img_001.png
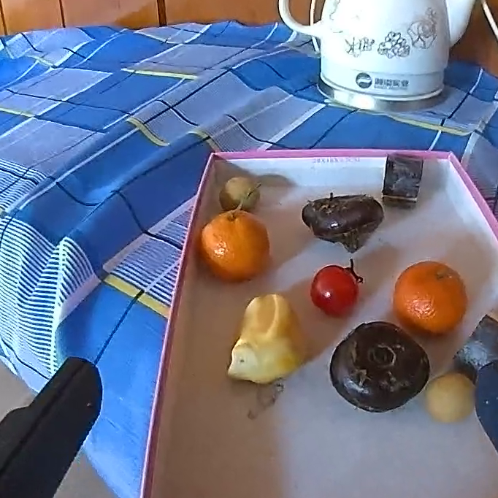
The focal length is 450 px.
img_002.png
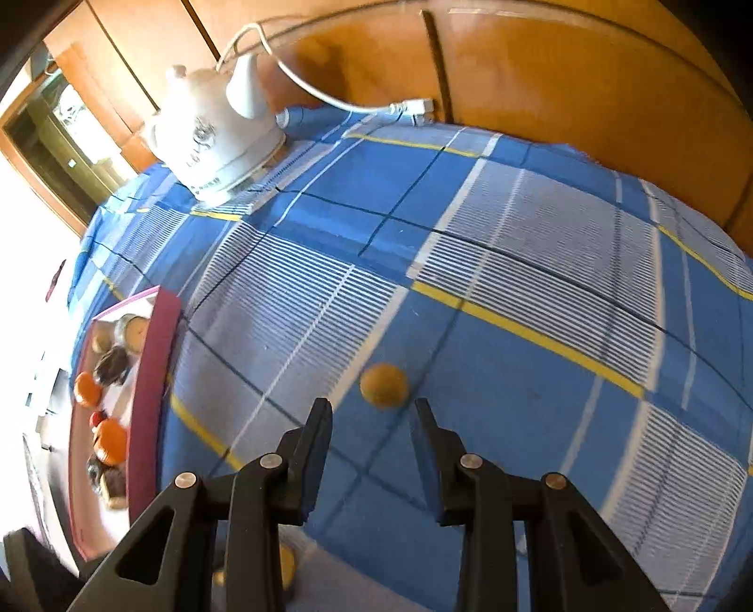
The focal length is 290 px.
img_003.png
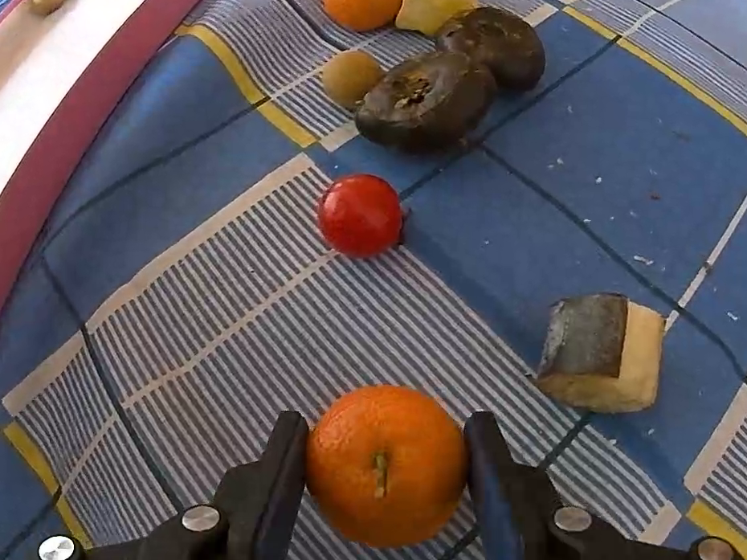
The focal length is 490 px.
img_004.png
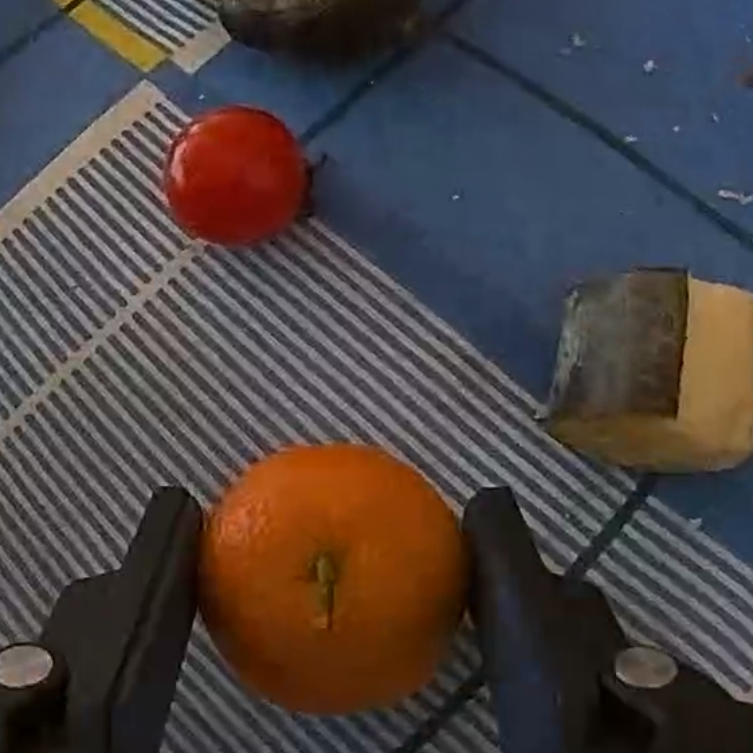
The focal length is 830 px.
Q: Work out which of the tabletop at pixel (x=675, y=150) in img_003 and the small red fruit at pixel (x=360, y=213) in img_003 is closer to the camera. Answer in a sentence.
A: Checking the tabletop at pixel (x=675, y=150) in img_003 against the small red fruit at pixel (x=360, y=213) in img_003, the one with less depth is the small red fruit.
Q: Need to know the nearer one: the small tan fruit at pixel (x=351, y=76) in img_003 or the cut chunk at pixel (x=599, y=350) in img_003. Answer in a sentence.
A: Comparing the small tan fruit at pixel (x=351, y=76) in img_003 with the cut chunk at pixel (x=599, y=350) in img_003, the nearer to the camera is the cut chunk.
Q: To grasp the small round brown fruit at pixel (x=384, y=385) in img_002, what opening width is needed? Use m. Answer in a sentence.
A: The small round brown fruit at pixel (x=384, y=385) in img_002 measures 0.025 meters across.
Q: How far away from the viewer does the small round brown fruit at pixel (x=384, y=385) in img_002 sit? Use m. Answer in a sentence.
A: The small round brown fruit at pixel (x=384, y=385) in img_002 has a depth from the camera of 0.139 meters.
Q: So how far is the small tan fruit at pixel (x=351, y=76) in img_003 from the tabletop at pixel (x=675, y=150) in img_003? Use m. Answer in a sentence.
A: The Euclidean distance from the small tan fruit at pixel (x=351, y=76) in img_003 to the tabletop at pixel (x=675, y=150) in img_003 measures 0.134 meters.
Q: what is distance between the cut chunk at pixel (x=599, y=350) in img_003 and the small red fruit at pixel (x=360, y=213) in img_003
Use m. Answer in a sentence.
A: The 3D distance between the cut chunk at pixel (x=599, y=350) in img_003 and the small red fruit at pixel (x=360, y=213) in img_003 comes to 0.078 meters.
